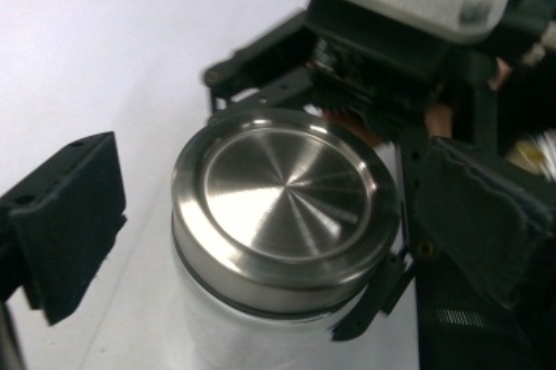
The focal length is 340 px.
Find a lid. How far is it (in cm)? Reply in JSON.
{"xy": [285, 224], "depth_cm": 10.3}
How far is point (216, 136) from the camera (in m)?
0.120
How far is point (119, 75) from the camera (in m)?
0.328
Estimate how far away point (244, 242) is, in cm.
9.9
